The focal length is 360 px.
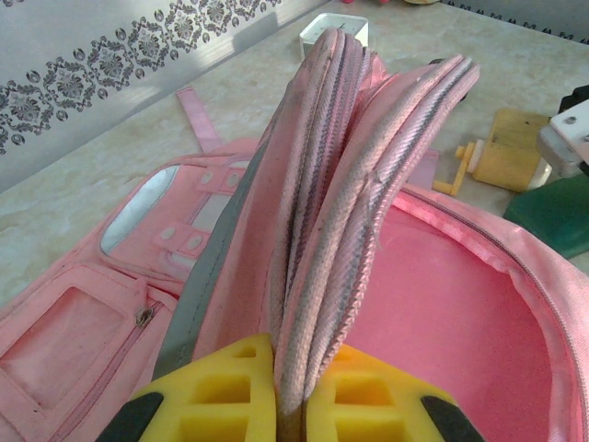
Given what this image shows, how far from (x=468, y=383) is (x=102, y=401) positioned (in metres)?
0.208

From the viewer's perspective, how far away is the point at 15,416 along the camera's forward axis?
0.222 metres

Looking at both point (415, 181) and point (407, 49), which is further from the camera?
point (407, 49)

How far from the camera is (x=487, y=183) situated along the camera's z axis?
0.391 metres

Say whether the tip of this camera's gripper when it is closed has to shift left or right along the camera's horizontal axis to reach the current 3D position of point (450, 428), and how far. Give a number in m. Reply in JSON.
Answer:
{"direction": "right", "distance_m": 0.024}

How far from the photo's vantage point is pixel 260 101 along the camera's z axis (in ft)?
1.688

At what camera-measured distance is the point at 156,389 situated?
0.065 metres

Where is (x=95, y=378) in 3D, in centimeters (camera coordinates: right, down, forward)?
(-12.0, 9.6, 22.2)

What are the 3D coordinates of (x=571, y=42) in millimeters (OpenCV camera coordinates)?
(413, -265, 524)

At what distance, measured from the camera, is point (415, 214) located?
0.252 m

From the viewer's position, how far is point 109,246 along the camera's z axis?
28.9 cm

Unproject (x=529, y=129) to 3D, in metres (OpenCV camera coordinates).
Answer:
(0.246, -0.097, 0.366)

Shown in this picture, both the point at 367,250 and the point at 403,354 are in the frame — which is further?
the point at 403,354

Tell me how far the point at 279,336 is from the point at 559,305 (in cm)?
18.7

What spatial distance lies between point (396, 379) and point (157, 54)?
0.564 meters

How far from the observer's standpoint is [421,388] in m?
0.066

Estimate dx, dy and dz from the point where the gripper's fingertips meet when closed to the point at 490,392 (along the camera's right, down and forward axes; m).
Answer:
(0.105, 0.054, 0.094)

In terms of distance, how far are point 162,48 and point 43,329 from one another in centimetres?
41.7

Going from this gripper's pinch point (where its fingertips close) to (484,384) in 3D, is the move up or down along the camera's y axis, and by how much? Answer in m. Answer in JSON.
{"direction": "down", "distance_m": 0.051}

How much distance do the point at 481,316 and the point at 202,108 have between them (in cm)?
44.7

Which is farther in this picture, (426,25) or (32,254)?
(426,25)

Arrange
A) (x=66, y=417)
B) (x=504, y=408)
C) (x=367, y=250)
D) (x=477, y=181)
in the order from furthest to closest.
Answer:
(x=477, y=181), (x=66, y=417), (x=504, y=408), (x=367, y=250)

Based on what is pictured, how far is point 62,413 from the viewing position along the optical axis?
0.215 m

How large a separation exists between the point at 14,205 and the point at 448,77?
1.708 ft

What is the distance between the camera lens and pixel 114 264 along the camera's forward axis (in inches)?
11.00

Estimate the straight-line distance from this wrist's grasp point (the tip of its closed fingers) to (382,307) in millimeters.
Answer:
136

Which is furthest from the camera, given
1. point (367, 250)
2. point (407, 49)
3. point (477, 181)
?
point (407, 49)
